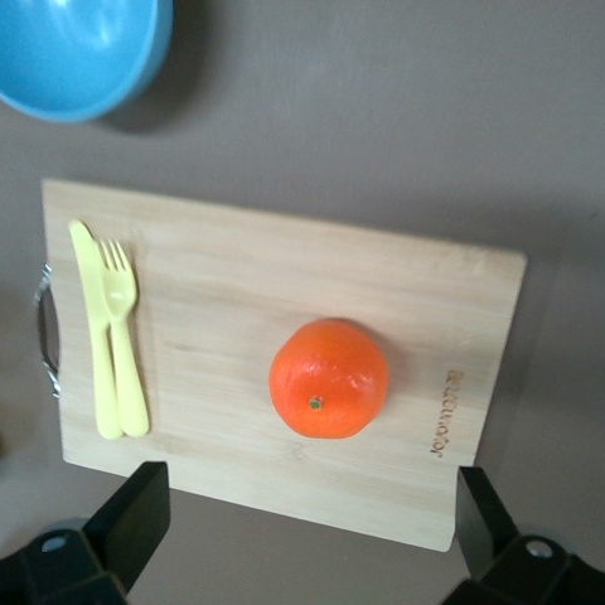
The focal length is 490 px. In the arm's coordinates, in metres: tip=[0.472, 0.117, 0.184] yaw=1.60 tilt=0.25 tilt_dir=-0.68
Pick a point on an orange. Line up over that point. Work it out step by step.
Orange: pixel (327, 378)
Spot straight below the gripper: (365, 345)
Offset right in the image: about -0.020 m
Offset up in the image: about -0.014 m
Image right, in the arm's axes = (cos(yaw), sin(yaw)) = (cos(1.60), sin(1.60)) = (-0.029, 1.000)
Image up, in the arm's axes = (-sin(yaw), cos(yaw)) = (-1.000, -0.029)
Move = offset right * image right + offset up * image up = -0.020 * (-0.029, 1.000) + (-0.014) * (-1.000, -0.029) = (0.015, -0.020) m
Target = tip + move = (0.472, 0.117) + (0.015, -0.020) = (0.487, 0.097) m
Distance to move = sqrt(0.015^2 + (-0.020)^2) = 0.025 m
Lined up before the move (within 0.02 m)? 0.025 >= 0.02, so no
